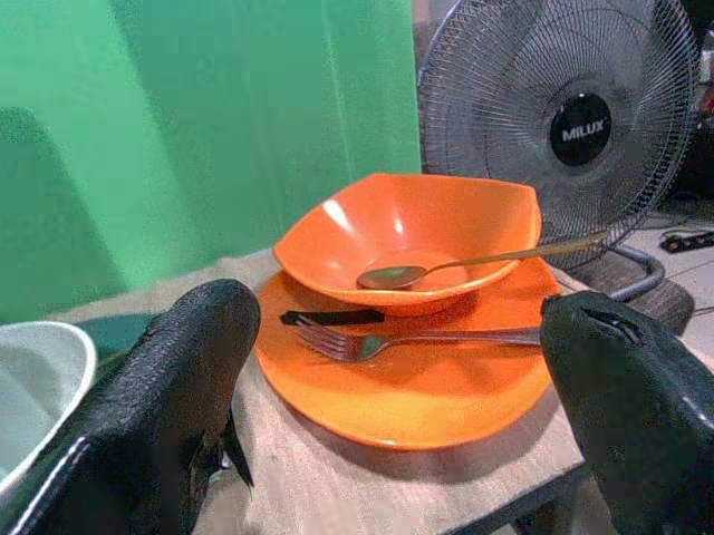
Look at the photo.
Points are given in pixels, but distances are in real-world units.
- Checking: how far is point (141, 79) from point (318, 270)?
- 207 millimetres
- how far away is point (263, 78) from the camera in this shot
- 380 millimetres
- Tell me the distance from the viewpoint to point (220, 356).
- 81 millimetres
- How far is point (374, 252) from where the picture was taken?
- 364 millimetres
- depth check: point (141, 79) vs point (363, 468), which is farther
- Point (141, 79)
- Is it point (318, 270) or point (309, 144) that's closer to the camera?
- Point (318, 270)
